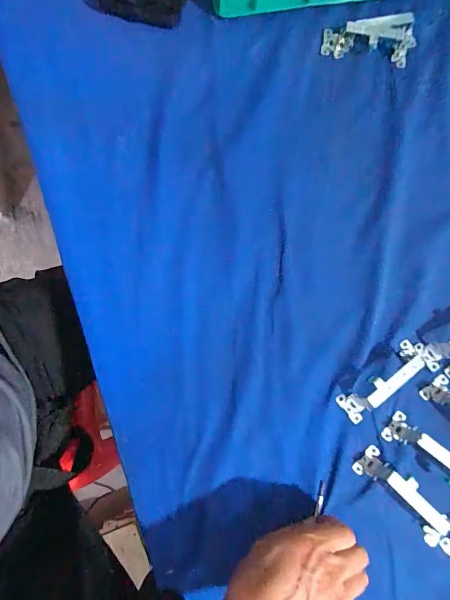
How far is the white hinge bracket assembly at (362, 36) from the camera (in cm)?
45.1
